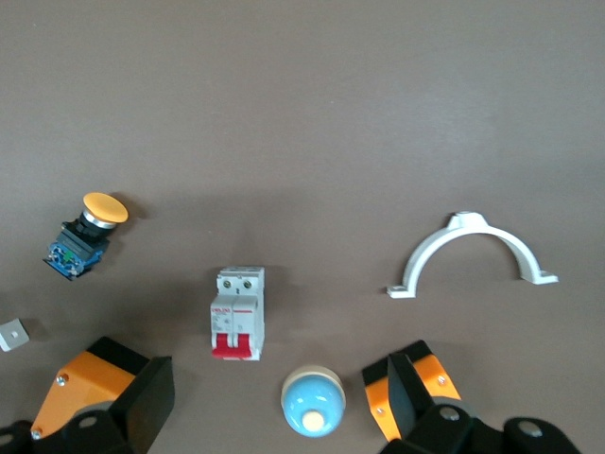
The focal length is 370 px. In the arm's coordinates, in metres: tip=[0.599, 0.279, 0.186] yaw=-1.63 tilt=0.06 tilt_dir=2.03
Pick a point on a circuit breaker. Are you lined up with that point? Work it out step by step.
Circuit breaker: pixel (238, 305)
Where the gripper would land: (301, 261)
Offset right in the image ≈ -0.048 m
Offset up in the image ≈ -0.022 m
Image right, in the arm's axes = (cos(yaw), sin(yaw)) = (cos(-1.63), sin(-1.63)) = (-0.059, -0.998)
Image up, in the arm's axes = (-sin(yaw), cos(yaw)) = (0.998, -0.059)
Move = offset right × image right + offset up × image up = -0.048 × (-0.059, -0.998) + (-0.022) × (0.998, -0.059) = (-0.019, 0.049) m
Goal = tip + move = (0.599, 0.279) + (-0.019, 0.049) = (0.580, 0.328) m
Length of the move = √((-0.019)² + 0.049²) = 0.053 m
Lined up (within 0.02 m)? 0.053 ≥ 0.02, so no
